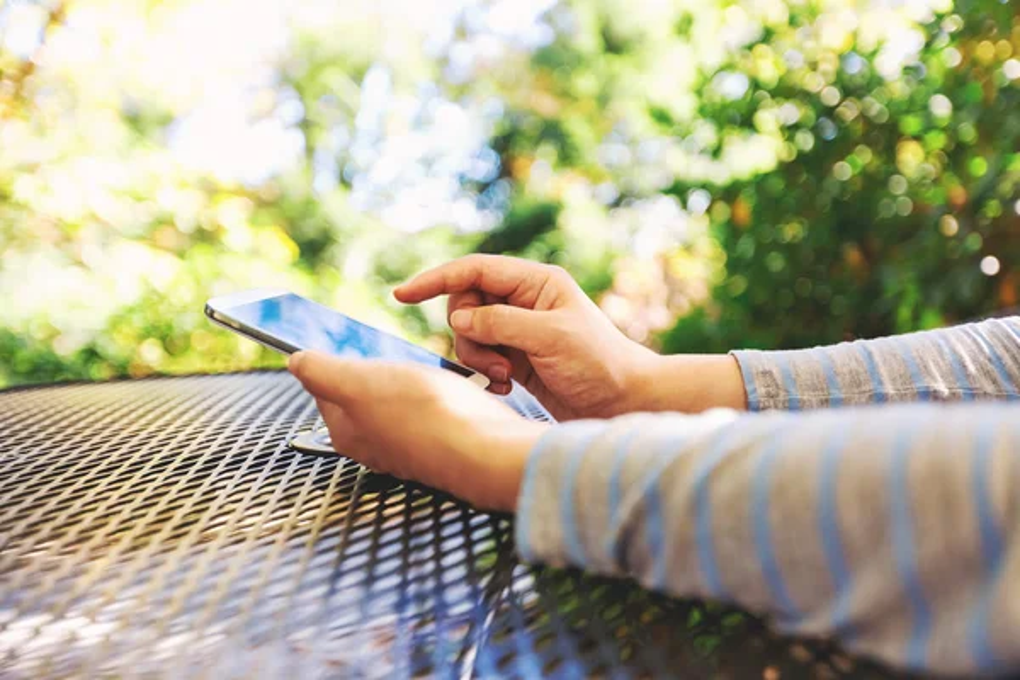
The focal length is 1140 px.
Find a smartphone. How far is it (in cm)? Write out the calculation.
Position in the image: (318, 330)
Endpoints: (206, 303), (488, 381)
Apparent span = √((488 - 206)² + (381 - 303)²) = 293 px
Real span ≈ 13.5 cm
Distance from the camera = focal length × real span / apparent span = 1140 × 13.5 / 293 = 52.5 cm
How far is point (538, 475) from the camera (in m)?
0.391
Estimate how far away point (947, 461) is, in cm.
34.2
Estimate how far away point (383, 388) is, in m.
0.443
